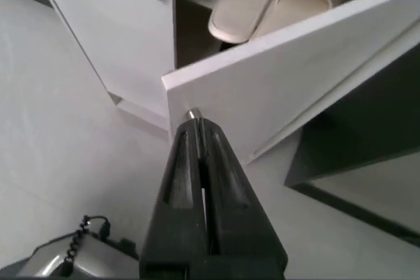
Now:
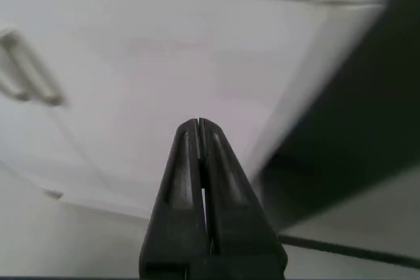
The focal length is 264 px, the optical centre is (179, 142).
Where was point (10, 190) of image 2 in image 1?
[76, 87]
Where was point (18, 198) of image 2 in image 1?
[82, 95]
